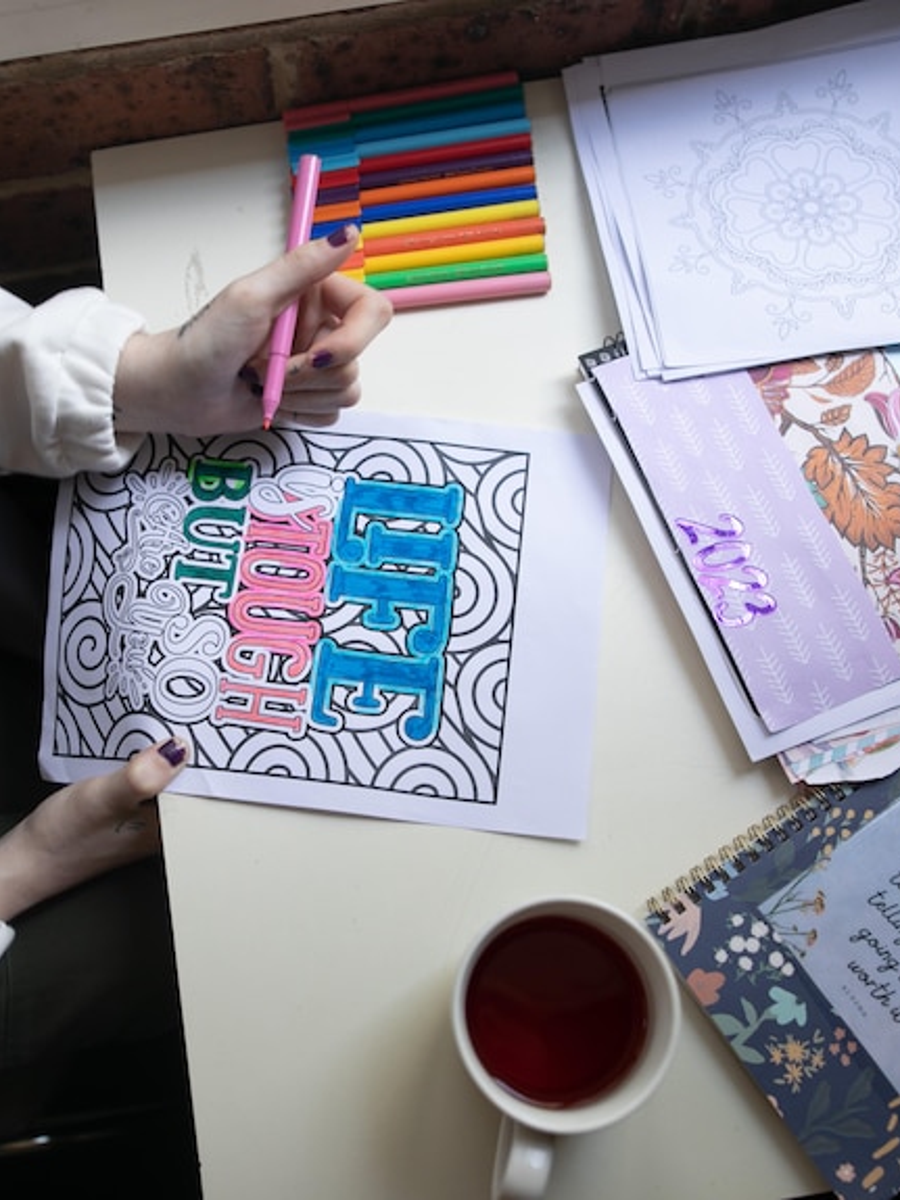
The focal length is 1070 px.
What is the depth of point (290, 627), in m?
0.66
